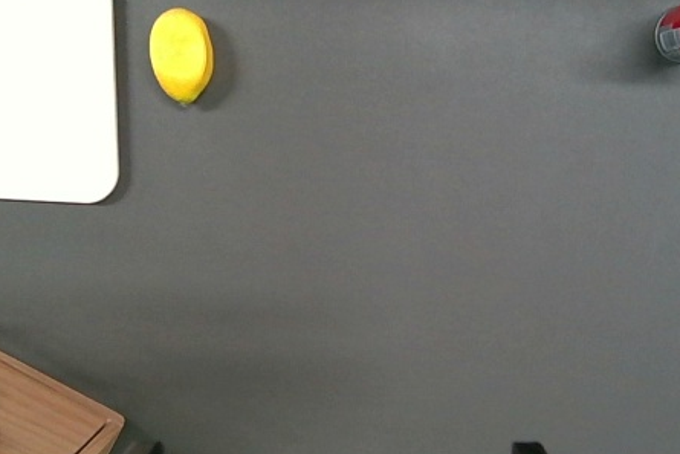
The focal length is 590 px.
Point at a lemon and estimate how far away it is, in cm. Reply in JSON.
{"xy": [181, 48], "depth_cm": 54.3}
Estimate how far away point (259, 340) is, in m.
0.641
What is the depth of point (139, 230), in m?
0.617
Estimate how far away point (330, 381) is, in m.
0.651
